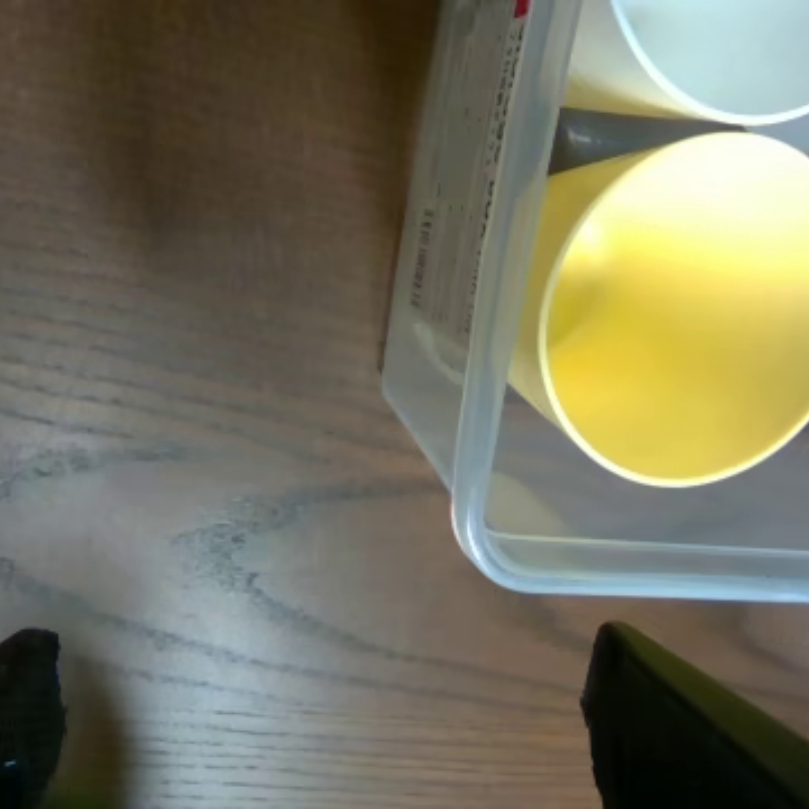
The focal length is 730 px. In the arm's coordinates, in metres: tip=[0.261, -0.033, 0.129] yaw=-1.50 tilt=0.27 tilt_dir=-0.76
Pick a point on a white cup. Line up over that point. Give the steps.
White cup: pixel (744, 64)
Going straight down, the gripper lands at: (213, 391)
Error right in the image ≈ 0.100 m
Error up in the image ≈ 0.086 m
Image right, in the arm's axes = (cos(yaw), sin(yaw)) = (cos(-1.50), sin(-1.50)) = (0.071, -0.997)
Image up, in the arm's axes = (-sin(yaw), cos(yaw)) = (0.997, 0.071)
Move = error right × image right + error up × image up = 0.100 × (0.071, -0.997) + 0.086 × (0.997, 0.071) = (0.093, -0.094) m
Goal = tip + move = (0.261, -0.033) + (0.093, -0.094) = (0.354, -0.127) m
Length of the move = √(0.093² + (-0.094)²) = 0.132 m
Already lined up (within 0.02 m)? 0.132 ≥ 0.02, so no
